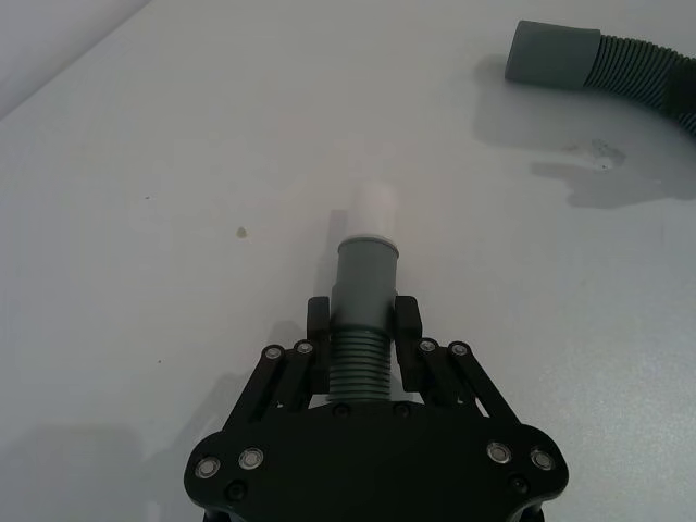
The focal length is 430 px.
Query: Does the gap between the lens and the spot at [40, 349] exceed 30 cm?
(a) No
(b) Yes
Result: (a)
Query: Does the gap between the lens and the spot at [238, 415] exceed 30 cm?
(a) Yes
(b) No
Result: (b)
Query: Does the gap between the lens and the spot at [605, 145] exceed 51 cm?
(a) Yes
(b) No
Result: (b)
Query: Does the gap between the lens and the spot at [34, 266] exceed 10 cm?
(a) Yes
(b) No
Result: (a)
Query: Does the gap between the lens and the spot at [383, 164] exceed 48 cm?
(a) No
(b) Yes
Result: (a)
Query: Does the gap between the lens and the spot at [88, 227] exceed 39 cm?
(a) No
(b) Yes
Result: (a)
